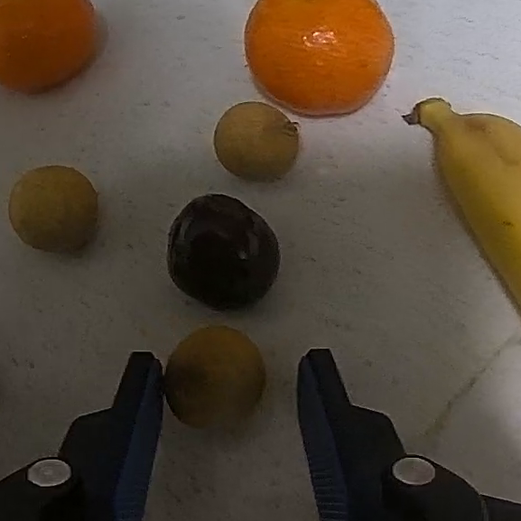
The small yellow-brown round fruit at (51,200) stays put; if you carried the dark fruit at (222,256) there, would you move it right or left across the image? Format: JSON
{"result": "left"}
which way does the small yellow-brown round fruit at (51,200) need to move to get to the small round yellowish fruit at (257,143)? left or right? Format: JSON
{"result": "right"}
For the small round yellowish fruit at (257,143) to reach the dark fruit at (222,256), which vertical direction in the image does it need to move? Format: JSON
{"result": "down"}
